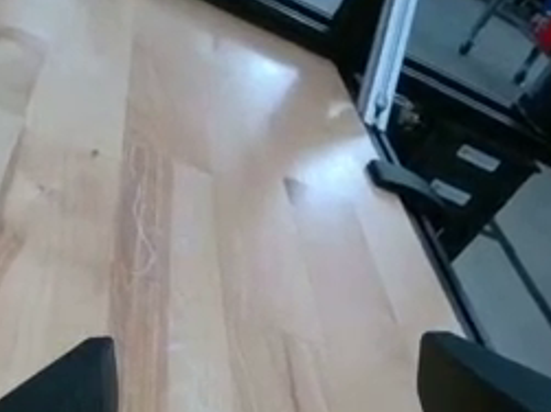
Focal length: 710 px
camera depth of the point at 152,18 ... 49 cm.
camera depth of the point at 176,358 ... 24 cm.
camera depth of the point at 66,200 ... 28 cm.
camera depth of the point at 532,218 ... 308 cm.
